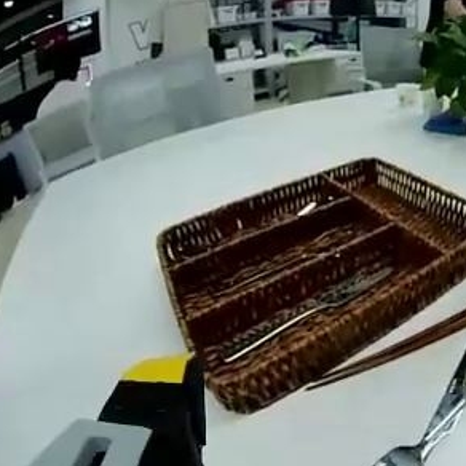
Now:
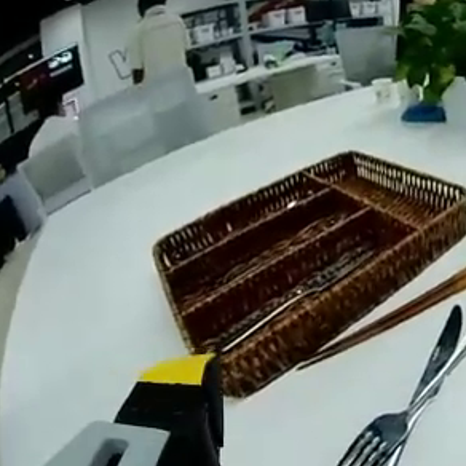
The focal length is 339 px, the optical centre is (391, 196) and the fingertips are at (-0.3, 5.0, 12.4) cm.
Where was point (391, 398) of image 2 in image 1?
[405, 429]
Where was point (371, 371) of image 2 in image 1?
[384, 398]
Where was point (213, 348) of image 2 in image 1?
[214, 356]
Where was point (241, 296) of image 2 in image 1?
[250, 303]
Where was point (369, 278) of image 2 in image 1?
[391, 301]
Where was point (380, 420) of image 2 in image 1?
[394, 452]
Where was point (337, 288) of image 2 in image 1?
[358, 310]
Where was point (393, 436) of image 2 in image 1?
out of view
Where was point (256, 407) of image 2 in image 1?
[260, 426]
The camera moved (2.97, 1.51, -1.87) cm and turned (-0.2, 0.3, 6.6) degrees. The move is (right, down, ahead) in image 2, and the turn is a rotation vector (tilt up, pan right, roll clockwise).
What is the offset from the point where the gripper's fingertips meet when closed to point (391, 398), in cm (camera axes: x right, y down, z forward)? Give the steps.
Same point in image 1: (405, 429)
Lens distortion: too large to triangulate
Estimated depth ~ 23.3 cm
Right of the camera ~ 0.0 cm
Down from the camera ~ 15.9 cm
From the fingertips = (right, down, depth) - fingertips = (0.0, 15.9, 23.3) - (-0.3, 5.0, 12.4) = (0.3, 10.9, 10.9) cm
Between the fingers? no
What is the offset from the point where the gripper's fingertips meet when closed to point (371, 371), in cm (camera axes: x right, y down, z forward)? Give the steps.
Same point in image 1: (384, 398)
Lens distortion: too large to triangulate
Estimated depth ~ 25.8 cm
Right of the camera ~ -1.7 cm
Down from the camera ~ 14.7 cm
From the fingertips = (right, down, depth) - fingertips = (-1.7, 14.7, 25.8) - (-0.3, 5.0, 12.4) = (-1.4, 9.7, 13.4) cm
Between the fingers? no
